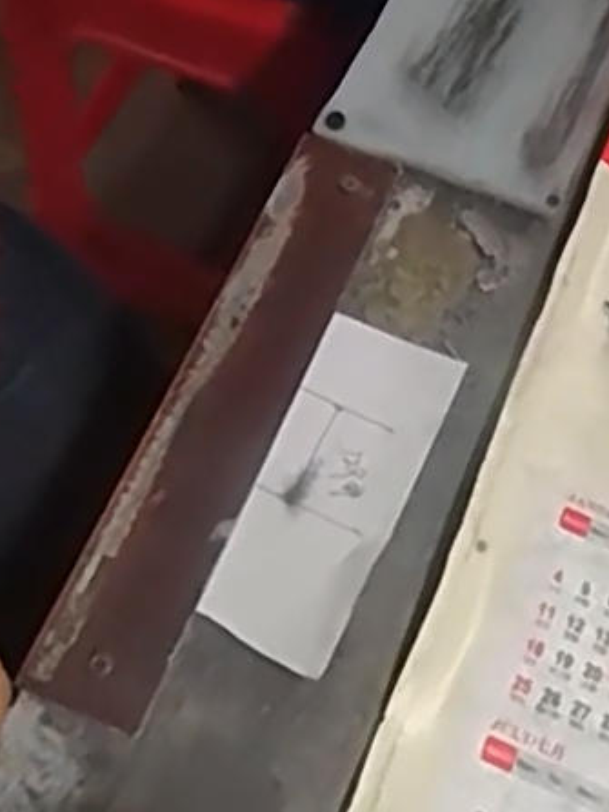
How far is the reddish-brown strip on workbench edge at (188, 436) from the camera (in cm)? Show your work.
Edge pixels: (355, 152), (74, 712)
Actual size ~ 20.0 cm
Apparent size = sqrt((355 - 74)**2 + (712 - 152)**2) = 627 px
Focal length ~ 1100 px
Depth = focal length * actual size / apparent size = 1100 * 20.0 / 627 = 35.1 cm
